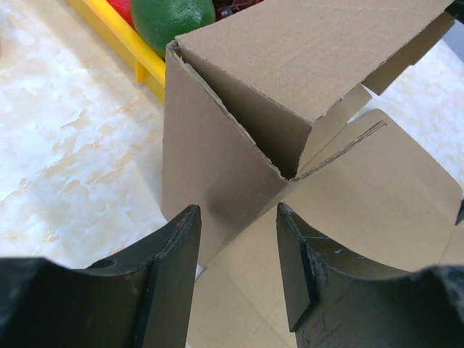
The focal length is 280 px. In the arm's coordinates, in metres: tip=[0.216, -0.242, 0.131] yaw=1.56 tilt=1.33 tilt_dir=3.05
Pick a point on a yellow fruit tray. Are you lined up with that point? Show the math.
Yellow fruit tray: pixel (123, 39)
Going straight down, the gripper lands at: (237, 210)
Gap right in the image ≈ -0.086 m
Gap up in the image ≈ 0.161 m
Image right, in the arm's axes = (cos(yaw), sin(yaw)) = (cos(1.56), sin(1.56)) = (0.011, 1.000)
Image up, in the arm's axes = (-sin(yaw), cos(yaw)) = (-1.000, 0.011)
Move = gap right × image right + gap up × image up = -0.086 × (0.011, 1.000) + 0.161 × (-1.000, 0.011) = (-0.162, -0.084) m
Target = tip + move = (0.216, -0.242) + (-0.162, -0.084) = (0.054, -0.326) m
Distance to move = √((-0.162)² + (-0.084)²) = 0.182 m
Lined up (within 0.02 m)? 0.182 ≥ 0.02, so no
